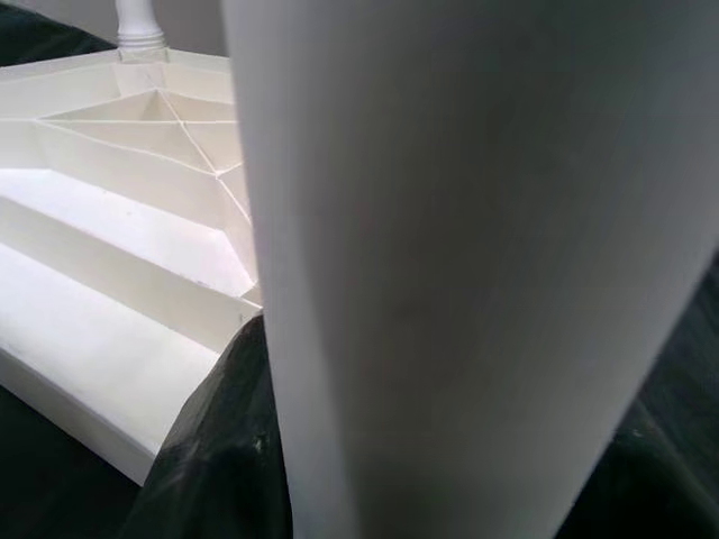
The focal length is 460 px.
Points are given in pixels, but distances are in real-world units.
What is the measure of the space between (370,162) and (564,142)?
0.020 meters

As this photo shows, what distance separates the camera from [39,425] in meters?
0.171

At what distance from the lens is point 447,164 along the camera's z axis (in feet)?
0.159

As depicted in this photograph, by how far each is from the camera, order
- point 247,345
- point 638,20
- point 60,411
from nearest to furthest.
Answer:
point 638,20, point 247,345, point 60,411

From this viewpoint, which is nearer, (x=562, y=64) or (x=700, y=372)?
(x=562, y=64)

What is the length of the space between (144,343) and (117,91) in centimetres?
33.9

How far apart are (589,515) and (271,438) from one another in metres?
0.043

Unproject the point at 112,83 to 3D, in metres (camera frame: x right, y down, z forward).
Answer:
(-0.235, -0.172, 0.432)

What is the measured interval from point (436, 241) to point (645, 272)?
0.084 feet

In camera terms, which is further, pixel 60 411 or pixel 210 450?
pixel 60 411

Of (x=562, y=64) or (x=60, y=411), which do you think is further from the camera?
(x=60, y=411)

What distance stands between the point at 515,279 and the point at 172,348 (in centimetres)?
18.0

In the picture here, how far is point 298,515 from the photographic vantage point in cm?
6.4

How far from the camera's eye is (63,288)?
226 mm

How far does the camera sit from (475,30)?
43 millimetres

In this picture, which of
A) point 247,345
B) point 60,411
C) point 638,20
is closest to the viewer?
point 638,20

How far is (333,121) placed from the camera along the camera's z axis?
0.050m

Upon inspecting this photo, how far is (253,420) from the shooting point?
5.9 centimetres

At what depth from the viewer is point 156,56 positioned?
0.440 metres

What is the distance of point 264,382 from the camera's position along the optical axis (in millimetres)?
64

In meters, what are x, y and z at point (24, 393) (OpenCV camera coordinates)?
(-0.133, 0.051, 0.179)

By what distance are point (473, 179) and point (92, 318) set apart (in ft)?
0.699

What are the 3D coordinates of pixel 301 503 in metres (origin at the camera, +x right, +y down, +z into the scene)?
(-0.008, 0.034, 0.064)
